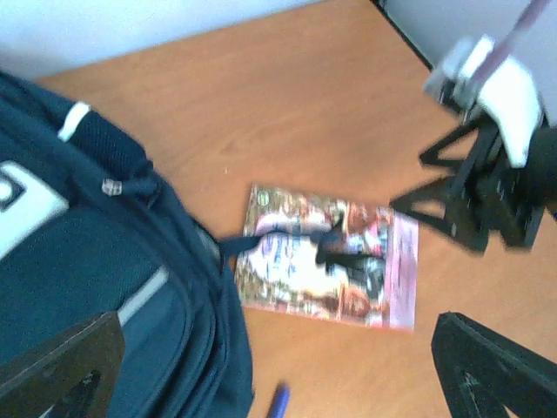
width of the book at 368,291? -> Approximately 18.4 cm.
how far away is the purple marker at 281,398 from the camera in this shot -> Approximately 31.6 cm.
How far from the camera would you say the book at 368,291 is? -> Approximately 37.0 cm.
